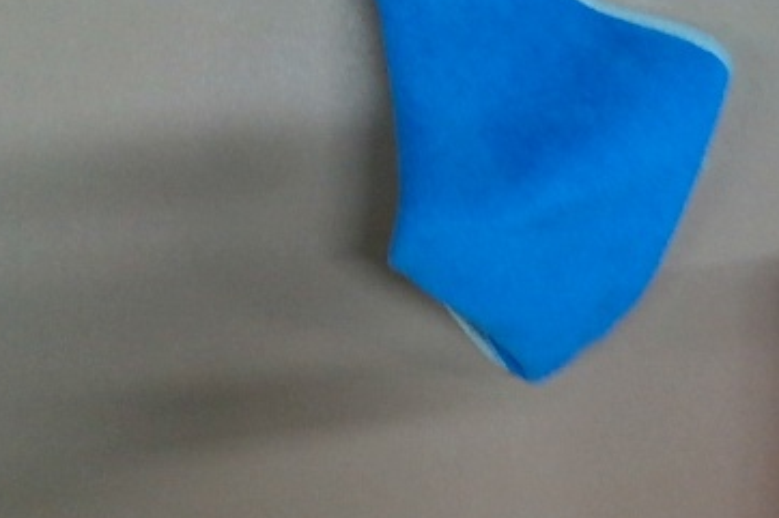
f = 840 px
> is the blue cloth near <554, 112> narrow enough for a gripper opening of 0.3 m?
yep
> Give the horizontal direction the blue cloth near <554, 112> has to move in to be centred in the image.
left
